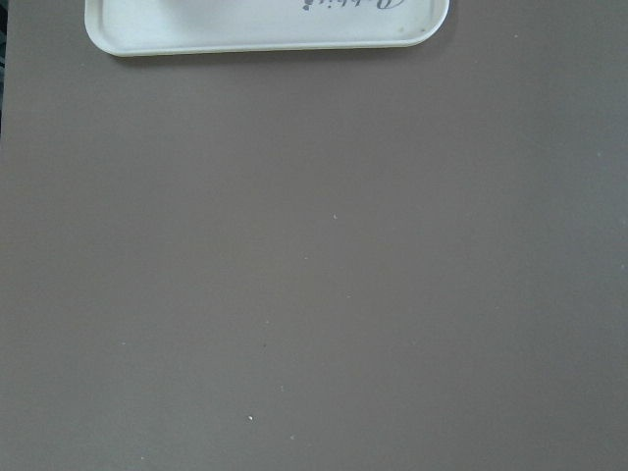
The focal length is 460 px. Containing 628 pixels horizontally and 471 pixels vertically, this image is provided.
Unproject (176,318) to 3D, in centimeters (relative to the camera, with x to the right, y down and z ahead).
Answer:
(-11.7, 6.8, 38.6)

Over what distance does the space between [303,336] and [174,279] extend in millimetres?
120

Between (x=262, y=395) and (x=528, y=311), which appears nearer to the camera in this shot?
(x=528, y=311)

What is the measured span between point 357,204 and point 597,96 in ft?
0.66

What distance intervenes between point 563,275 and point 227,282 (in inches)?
10.49

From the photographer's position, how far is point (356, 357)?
1.205ft

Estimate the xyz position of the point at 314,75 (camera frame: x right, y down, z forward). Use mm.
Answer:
(0, -135, 377)

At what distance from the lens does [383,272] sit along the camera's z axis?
36.7 centimetres

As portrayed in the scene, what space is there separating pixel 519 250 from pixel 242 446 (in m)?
0.27

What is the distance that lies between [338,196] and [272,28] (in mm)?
148

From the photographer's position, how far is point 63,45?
40.4 cm

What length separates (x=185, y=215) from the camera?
0.39m

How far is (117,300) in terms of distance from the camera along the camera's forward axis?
393 mm

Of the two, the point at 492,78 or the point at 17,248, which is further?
the point at 17,248

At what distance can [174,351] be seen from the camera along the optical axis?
1.265 ft

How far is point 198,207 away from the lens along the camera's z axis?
386 mm

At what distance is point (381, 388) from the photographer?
36.4cm

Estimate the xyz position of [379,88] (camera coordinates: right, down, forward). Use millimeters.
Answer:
(53, -121, 371)

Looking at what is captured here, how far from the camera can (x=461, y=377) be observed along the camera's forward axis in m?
0.36

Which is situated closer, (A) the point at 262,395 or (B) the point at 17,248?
(A) the point at 262,395

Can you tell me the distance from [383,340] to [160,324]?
0.19 metres
